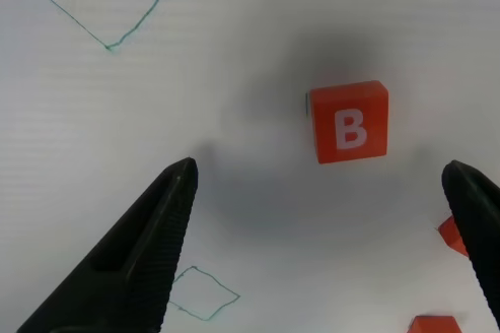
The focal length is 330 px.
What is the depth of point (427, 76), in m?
0.14
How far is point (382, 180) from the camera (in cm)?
16.8
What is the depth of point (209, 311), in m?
0.22
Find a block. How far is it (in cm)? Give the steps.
Position in the image: (349, 107)
Endpoints: (346, 85), (356, 159)
Apparent size = √((356 − 346)² + (159 − 85)²) = 75 px
Actual size ≈ 3.1 cm
Distance = focal length × actual size / apparent size = 330 × 3.1 / 75 = 13.6 cm
